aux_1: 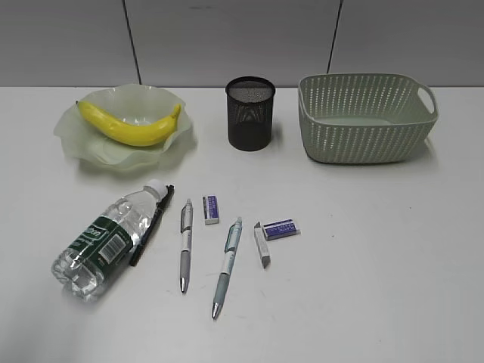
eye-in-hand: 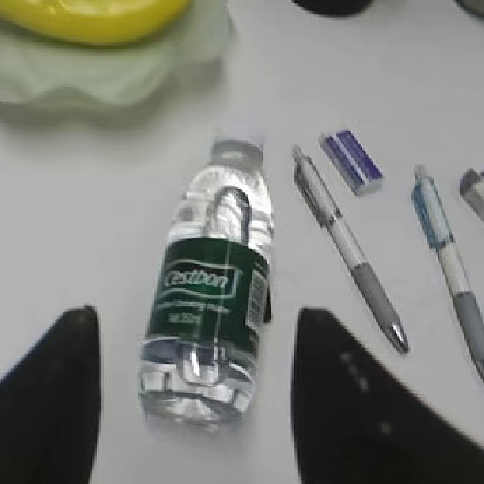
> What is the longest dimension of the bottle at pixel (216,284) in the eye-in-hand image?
roughly 6.5 inches
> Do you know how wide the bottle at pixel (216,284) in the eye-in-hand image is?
roughly 2.3 inches
